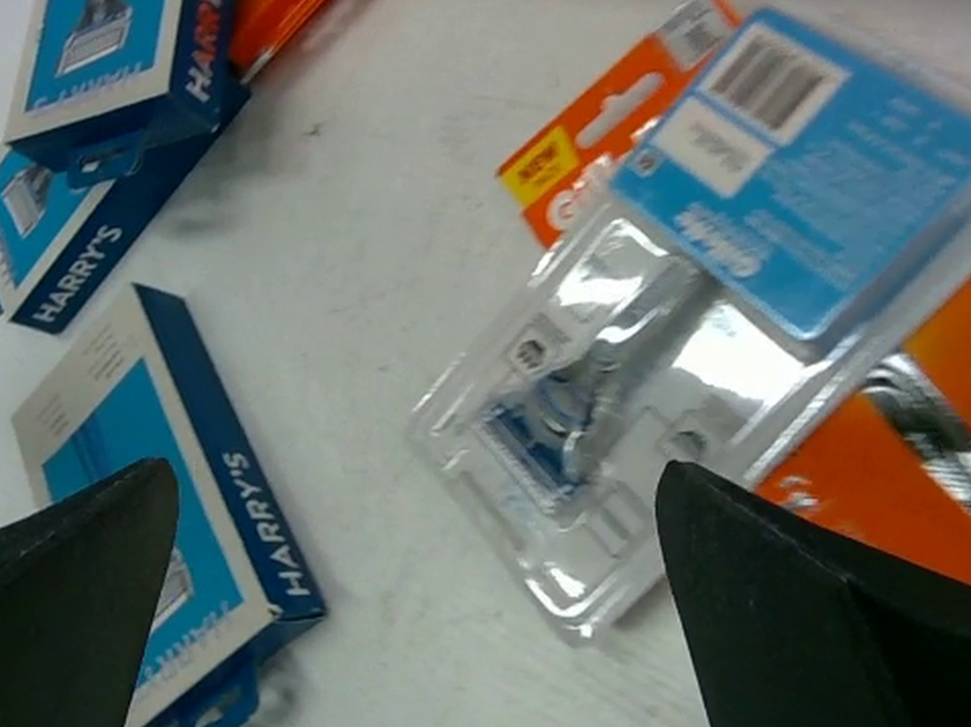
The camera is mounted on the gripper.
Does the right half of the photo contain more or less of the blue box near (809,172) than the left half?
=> more
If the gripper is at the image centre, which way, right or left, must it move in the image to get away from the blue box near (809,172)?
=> left
